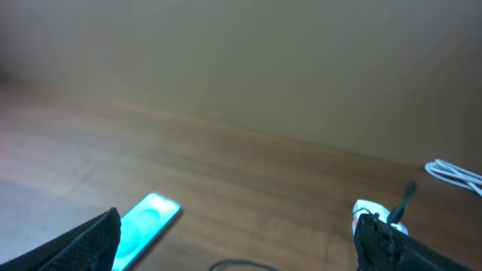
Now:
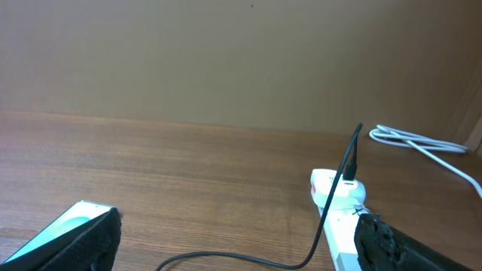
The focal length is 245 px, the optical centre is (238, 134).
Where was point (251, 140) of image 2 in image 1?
[300, 155]
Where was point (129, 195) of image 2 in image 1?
[188, 194]
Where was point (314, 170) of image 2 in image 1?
[359, 200]
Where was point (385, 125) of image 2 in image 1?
[445, 160]
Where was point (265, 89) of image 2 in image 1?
[321, 107]
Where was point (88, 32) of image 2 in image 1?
[166, 37]
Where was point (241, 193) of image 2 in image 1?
[285, 210]
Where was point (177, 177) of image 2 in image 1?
[229, 184]
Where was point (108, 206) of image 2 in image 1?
[173, 202]
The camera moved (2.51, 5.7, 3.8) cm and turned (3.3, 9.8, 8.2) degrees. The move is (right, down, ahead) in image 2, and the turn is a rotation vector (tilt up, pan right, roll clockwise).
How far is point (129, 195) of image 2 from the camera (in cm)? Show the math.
In image 1: (188, 194)
Lens distortion: small
Without the rotation = (188, 194) rotated by (-3.3, -9.8, -8.2) degrees = (152, 223)
Parallax in y = 223 − 195 = 28 px
Pixels from centre = 223 − 134 = 89 px
Depth = (focal length × move down − pixels from centre × move ahead) ÷ parallax = (245 × 5.7 − 89 × 3.8) ÷ 28 = (1396.5 − 338.2) ÷ 28 = 1058.3 ÷ 28 = 37.8 cm
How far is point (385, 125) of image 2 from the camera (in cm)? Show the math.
In image 1: (445, 160)
Lens distortion: small
Without the rotation = (445, 160) rotated by (-3.3, -9.8, -8.2) degrees = (385, 147)
Parallax in y = 147 − 125 = 22 px
Pixels from centre = 147 − 134 = 13 px
Depth = (focal length × move down − pixels from centre × move ahead) ÷ parallax = (245 × 5.7 − 13 × 3.8) ÷ 22 = (1396.5 − 49.4) ÷ 22 = 1347.1 ÷ 22 = 61.2 cm
